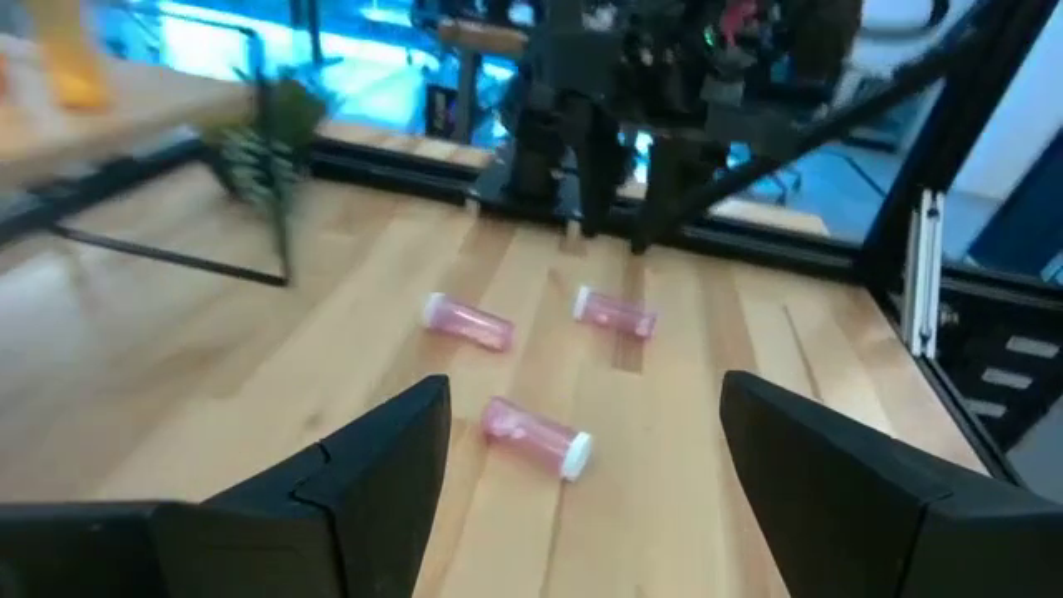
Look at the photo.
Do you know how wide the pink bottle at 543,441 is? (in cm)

2.3 centimeters

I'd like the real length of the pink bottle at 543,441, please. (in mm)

65 millimeters

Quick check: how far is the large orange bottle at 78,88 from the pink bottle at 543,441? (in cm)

29.1 centimeters

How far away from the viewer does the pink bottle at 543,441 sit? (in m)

0.300 meters

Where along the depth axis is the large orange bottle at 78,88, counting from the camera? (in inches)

10.1 inches

